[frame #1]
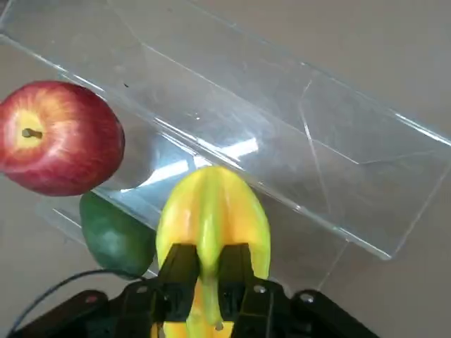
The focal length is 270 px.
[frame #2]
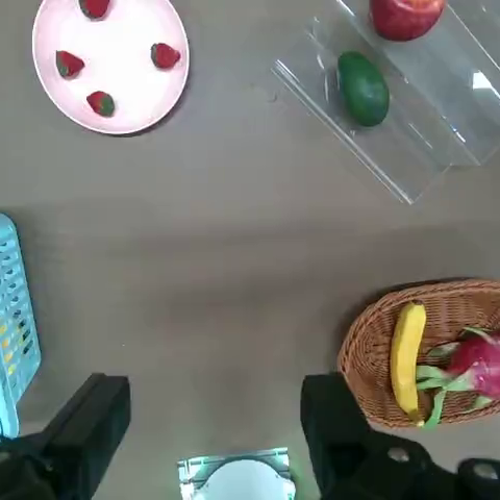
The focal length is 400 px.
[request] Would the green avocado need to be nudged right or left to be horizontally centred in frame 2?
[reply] left
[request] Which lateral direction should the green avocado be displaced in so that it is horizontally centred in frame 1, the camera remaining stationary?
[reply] right
